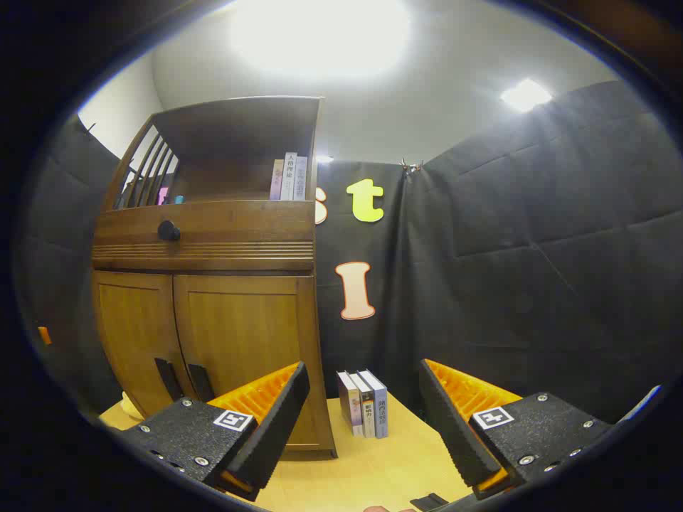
The surface at <321, 400> lies at roughly 0.391m from the camera.
The drawer knob at <169, 231> lies at roughly 0.358m from the camera.
The surface at <319, 253> lies at roughly 1.246m from the camera.
